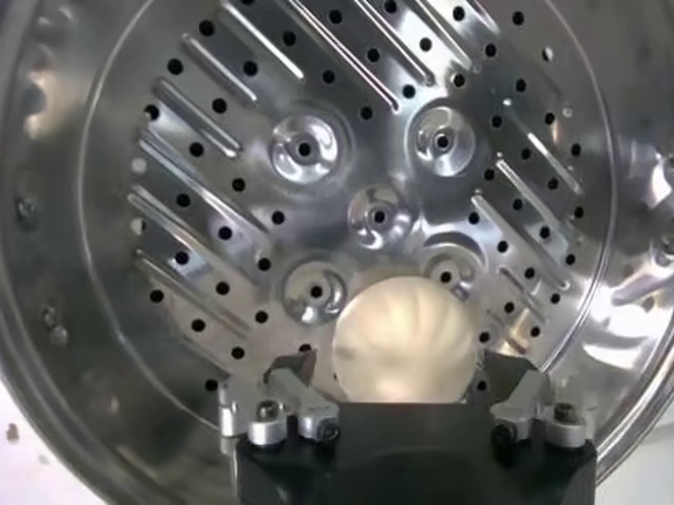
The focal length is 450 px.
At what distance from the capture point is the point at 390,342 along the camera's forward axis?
21.3cm

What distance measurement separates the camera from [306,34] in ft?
0.69

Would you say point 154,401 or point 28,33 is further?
point 154,401

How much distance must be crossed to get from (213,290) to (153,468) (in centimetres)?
8.4

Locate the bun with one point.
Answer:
(401, 342)

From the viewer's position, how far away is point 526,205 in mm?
245

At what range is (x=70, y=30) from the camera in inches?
6.63

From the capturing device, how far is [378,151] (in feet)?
0.74

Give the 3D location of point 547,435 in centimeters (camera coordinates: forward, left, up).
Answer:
(14.4, -7.0, -6.2)

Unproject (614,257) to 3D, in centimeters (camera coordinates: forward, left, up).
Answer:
(24.9, -16.3, -0.3)

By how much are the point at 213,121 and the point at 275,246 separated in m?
0.07

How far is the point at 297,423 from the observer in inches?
6.00

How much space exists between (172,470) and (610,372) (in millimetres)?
204

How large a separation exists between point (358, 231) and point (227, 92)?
91 mm

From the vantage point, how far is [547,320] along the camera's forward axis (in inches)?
10.18

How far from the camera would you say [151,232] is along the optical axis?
222 millimetres

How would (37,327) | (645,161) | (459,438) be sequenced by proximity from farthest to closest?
(645,161) → (37,327) → (459,438)
